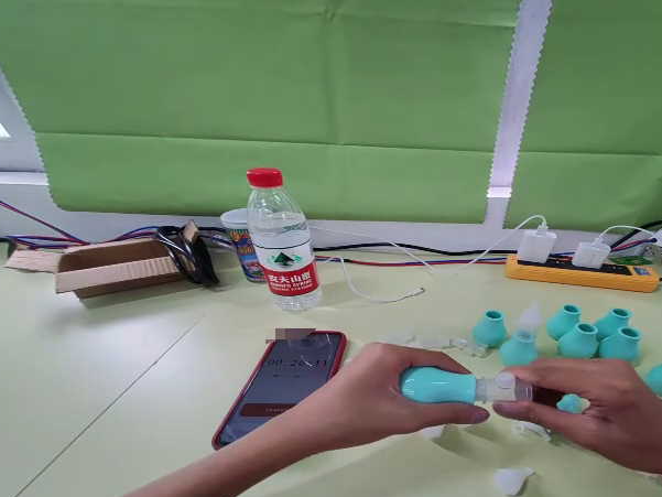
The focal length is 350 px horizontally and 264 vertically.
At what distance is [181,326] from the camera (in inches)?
18.65

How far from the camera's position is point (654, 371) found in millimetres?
262

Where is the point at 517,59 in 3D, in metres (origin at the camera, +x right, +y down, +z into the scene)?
(0.245, -0.329, 0.459)

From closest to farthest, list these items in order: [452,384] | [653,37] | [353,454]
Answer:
[452,384] < [353,454] < [653,37]

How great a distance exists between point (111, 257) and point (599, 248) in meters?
0.70

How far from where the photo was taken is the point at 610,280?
1.416 feet

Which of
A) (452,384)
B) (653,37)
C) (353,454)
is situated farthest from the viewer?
(653,37)

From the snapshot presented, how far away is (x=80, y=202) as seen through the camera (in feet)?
2.31

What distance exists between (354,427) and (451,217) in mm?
475

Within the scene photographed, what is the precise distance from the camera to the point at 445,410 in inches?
6.78

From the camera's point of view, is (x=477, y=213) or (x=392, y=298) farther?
(x=477, y=213)

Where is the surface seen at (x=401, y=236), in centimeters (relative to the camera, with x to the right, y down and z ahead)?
(12.2, -2.7, 60.6)

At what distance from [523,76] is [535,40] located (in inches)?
1.83

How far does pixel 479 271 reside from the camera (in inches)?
20.31

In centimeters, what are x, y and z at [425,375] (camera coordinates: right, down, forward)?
(5.3, 9.7, 18.7)

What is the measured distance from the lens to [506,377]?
0.18 m

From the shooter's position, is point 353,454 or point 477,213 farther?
point 477,213

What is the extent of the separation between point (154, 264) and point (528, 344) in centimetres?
50.7

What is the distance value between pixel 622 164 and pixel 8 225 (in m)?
0.99

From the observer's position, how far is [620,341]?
281mm

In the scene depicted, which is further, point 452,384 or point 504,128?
point 504,128

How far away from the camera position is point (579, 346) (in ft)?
0.98

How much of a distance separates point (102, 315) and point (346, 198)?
1.277 ft
